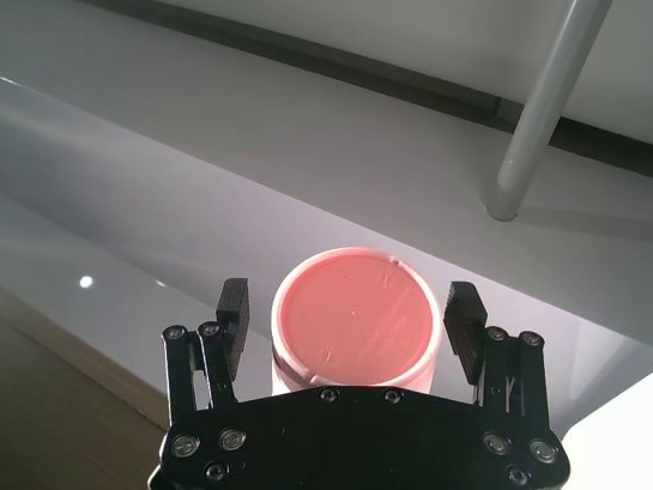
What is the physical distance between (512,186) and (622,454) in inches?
14.37

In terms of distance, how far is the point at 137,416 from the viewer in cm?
105.8

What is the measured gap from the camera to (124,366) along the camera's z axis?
1110 millimetres

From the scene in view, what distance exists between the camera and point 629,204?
0.785 metres

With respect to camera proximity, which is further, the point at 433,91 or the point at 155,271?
the point at 155,271

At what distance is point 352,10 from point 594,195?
0.546 metres

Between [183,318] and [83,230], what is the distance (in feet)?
1.369

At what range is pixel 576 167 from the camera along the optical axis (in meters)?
0.849

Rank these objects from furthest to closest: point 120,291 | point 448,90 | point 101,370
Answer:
point 120,291 → point 101,370 → point 448,90

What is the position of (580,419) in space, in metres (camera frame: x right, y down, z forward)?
(0.416, 0.286, 0.781)

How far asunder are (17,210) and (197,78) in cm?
87.3

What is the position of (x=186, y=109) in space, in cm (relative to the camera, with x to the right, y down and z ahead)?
(-27.5, -26.6, 91.3)

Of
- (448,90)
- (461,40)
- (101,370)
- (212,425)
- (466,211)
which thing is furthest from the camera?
(101,370)

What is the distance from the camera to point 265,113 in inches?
35.99

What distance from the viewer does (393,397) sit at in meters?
0.117

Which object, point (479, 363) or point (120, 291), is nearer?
point (479, 363)

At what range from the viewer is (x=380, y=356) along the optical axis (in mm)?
140

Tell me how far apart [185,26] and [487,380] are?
49.22 inches

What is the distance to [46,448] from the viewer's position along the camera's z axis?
3.336 ft

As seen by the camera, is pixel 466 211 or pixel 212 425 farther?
pixel 466 211

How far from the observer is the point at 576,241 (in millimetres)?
721

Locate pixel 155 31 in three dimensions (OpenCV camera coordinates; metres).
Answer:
(-0.424, -0.528, 1.142)

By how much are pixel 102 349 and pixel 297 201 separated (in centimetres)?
71.0
